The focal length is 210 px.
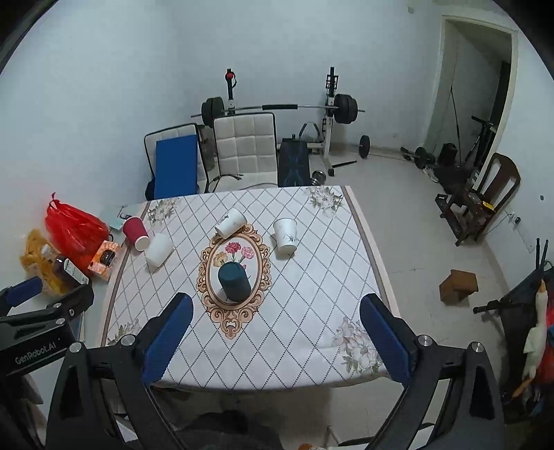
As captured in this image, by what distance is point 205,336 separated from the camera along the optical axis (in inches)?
18.70

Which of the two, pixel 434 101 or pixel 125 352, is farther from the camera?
pixel 434 101

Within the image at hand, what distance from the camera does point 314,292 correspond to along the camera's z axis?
0.55 m

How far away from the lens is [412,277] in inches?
52.33

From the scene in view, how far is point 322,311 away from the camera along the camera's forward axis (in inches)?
20.31

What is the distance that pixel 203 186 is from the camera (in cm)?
137.7

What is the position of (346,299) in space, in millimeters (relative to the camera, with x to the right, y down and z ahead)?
(191, 171, 533)

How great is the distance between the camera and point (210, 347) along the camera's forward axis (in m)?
0.46

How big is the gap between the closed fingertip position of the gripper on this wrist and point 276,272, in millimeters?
471

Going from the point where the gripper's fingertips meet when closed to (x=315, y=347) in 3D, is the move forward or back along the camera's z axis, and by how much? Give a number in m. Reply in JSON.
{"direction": "forward", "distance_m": 0.326}

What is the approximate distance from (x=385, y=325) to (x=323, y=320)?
0.45 m

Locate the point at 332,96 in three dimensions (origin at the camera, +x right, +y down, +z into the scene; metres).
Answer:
(0.572, -1.379, 1.743)

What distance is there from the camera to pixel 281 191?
0.82 metres

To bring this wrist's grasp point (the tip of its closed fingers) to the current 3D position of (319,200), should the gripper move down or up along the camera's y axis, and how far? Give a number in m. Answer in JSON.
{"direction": "up", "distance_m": 0.167}

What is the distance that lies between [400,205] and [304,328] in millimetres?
1858

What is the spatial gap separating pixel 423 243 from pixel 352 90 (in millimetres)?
1784

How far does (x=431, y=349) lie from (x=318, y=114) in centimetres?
253.7

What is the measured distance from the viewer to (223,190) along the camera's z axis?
4.368 ft

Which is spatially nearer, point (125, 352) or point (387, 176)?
point (125, 352)

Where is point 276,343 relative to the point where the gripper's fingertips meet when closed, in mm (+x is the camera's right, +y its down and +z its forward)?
(3, 221, 336)

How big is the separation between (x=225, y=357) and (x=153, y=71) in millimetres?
1828

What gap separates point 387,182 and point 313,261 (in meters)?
1.97

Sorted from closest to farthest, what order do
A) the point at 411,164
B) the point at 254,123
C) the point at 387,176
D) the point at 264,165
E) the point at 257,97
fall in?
1. the point at 254,123
2. the point at 264,165
3. the point at 257,97
4. the point at 387,176
5. the point at 411,164

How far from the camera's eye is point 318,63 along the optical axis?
5.449 ft

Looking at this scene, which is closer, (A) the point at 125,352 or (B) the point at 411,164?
(A) the point at 125,352

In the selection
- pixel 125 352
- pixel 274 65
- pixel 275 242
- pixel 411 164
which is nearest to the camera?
pixel 125 352

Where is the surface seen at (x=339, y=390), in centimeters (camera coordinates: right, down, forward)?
(34.0, 83.0, 88.0)
